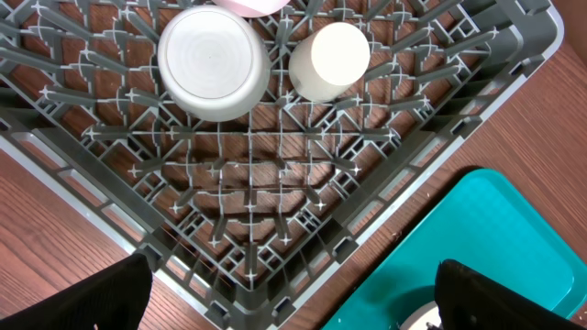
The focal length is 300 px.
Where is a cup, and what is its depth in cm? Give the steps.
Location: (213, 58)
Edges: (171, 96), (253, 31)
Apparent span = sqrt((253 - 171)^2 + (96 - 31)^2) = 105 px
Real span: about 10.0 cm
Distance from the camera = focal length * real span / apparent span = 300 * 10.0 / 105 = 28.6 cm
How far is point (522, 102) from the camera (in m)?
0.43
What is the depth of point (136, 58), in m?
0.35
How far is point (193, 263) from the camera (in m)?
0.35
